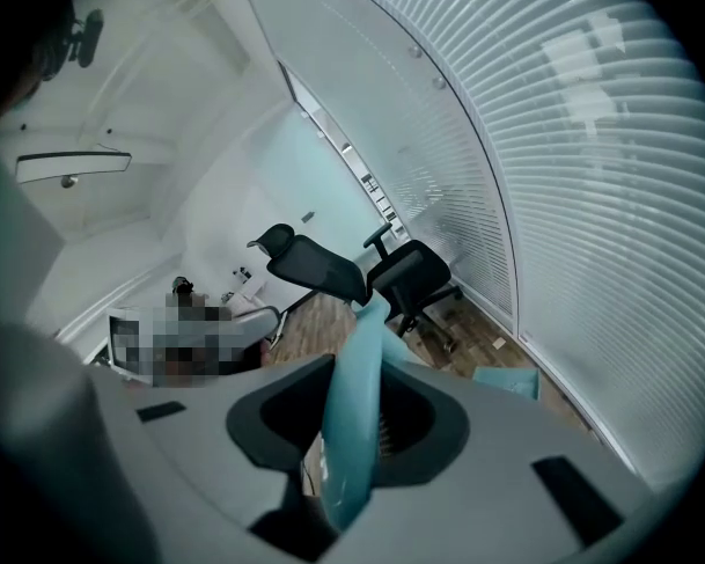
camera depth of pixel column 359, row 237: 2.44 m
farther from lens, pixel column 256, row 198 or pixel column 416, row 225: pixel column 256, row 198
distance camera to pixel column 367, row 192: 2.17 m
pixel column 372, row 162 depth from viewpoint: 1.09 m
